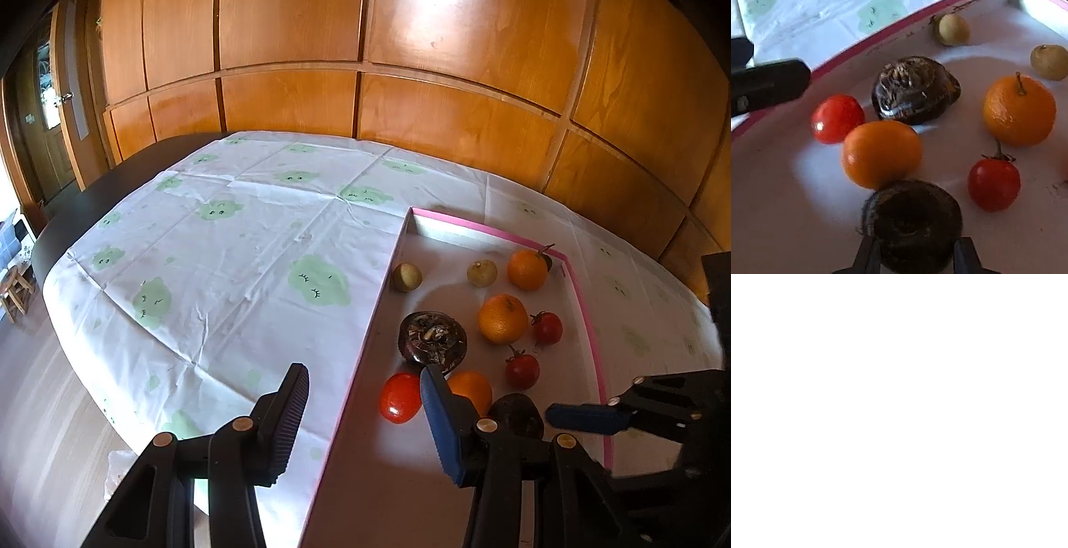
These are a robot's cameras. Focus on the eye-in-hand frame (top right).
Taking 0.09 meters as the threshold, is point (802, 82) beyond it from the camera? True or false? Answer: True
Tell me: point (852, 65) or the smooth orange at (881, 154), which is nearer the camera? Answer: The smooth orange at (881, 154)
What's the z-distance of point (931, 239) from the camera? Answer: 0.119 meters
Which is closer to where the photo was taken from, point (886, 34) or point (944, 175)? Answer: Point (944, 175)
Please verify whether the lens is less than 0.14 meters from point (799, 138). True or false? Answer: False
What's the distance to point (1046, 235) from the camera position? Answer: 0.135 meters
